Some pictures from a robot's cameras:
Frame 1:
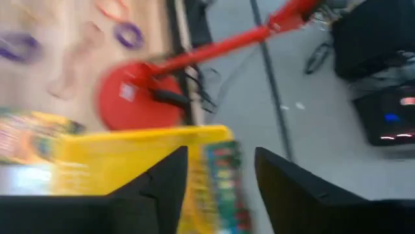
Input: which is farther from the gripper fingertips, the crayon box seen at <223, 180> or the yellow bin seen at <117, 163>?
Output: the yellow bin
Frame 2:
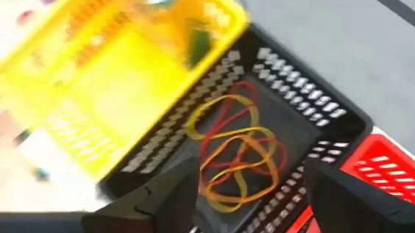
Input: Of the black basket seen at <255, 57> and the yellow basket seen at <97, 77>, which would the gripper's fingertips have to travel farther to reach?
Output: the yellow basket
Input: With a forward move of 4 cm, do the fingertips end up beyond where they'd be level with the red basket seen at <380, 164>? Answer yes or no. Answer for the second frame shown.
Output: no
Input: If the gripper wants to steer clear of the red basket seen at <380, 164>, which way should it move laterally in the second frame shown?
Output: left
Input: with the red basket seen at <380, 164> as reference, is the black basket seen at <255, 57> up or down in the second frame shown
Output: up
